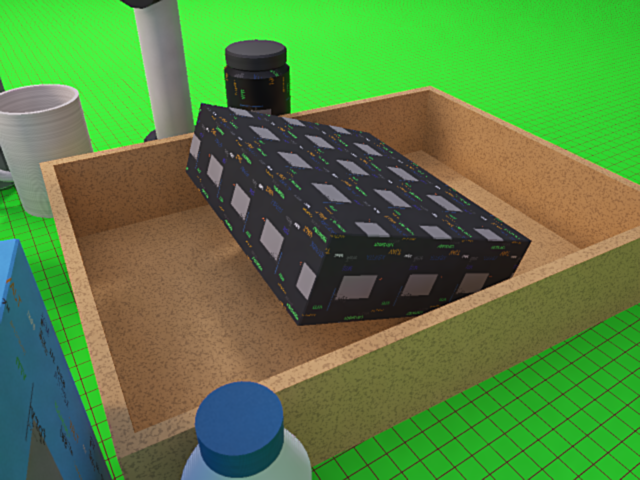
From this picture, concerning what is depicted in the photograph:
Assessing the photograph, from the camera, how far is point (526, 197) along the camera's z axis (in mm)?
501

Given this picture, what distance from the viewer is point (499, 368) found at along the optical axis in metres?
0.35

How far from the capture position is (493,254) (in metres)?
0.36

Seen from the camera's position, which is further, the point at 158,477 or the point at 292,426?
the point at 292,426

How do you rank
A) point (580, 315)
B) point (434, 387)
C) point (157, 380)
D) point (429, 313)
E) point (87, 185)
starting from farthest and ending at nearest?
1. point (87, 185)
2. point (580, 315)
3. point (157, 380)
4. point (434, 387)
5. point (429, 313)

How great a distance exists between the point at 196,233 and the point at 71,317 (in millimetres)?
128

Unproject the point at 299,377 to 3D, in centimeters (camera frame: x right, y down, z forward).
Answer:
(-1.0, 6.5, 25.3)

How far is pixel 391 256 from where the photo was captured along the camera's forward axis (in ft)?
1.00

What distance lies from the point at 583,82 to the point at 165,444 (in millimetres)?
840

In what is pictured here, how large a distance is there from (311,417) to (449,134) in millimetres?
391

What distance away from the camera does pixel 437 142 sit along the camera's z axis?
0.59m

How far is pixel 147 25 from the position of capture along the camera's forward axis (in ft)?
1.61

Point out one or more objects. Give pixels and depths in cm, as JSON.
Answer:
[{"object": "box", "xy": [344, 219], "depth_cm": 29.7}]

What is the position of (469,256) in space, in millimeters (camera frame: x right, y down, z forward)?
(97, 11, 345)

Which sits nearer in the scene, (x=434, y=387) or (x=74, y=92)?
(x=434, y=387)

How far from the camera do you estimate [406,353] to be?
283 mm

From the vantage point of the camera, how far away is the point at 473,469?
296mm

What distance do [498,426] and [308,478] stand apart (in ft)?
0.54
